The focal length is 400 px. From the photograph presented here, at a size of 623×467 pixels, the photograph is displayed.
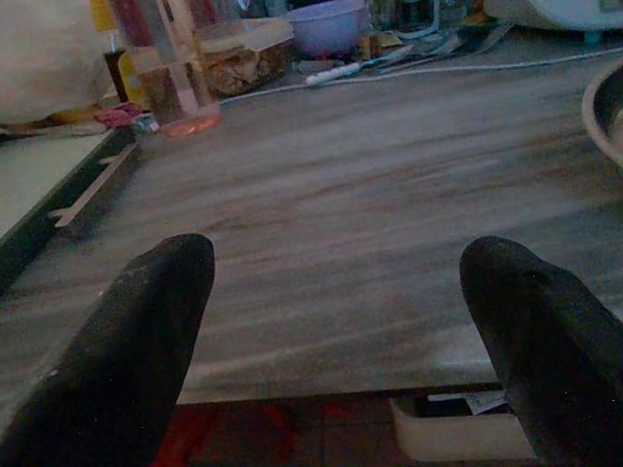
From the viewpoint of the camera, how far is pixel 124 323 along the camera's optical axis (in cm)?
6.2

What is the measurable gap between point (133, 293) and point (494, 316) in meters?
0.072

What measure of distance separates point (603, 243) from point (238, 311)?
18.7 cm

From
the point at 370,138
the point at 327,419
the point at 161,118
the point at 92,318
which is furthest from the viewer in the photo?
the point at 327,419

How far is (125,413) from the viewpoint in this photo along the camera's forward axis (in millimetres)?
61

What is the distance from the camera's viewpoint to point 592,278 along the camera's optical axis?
0.183m

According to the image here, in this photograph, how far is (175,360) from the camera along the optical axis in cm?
7.9

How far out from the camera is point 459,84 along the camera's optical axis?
1.327 ft

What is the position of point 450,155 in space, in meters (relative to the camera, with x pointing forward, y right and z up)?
(0.293, 0.101, 0.058)

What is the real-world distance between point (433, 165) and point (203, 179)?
18.3 centimetres

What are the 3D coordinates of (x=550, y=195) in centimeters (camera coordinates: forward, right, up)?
(23.5, 14.1, 2.3)

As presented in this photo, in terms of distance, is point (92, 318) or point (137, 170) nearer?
point (92, 318)

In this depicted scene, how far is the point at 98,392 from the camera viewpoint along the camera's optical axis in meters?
0.056

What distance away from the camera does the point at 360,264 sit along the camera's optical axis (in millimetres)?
216

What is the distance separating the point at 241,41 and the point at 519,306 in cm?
46.0

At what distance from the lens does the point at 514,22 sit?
48.6cm

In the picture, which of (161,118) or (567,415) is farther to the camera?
(161,118)

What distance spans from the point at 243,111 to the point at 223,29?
0.432 ft

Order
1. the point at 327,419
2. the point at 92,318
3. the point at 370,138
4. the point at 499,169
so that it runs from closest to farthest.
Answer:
the point at 92,318 < the point at 499,169 < the point at 370,138 < the point at 327,419

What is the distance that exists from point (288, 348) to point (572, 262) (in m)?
0.144

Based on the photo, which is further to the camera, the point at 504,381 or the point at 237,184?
the point at 237,184

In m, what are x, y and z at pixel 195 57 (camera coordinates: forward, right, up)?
(0.404, -0.122, 0.181)

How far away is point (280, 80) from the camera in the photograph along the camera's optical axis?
0.512 m
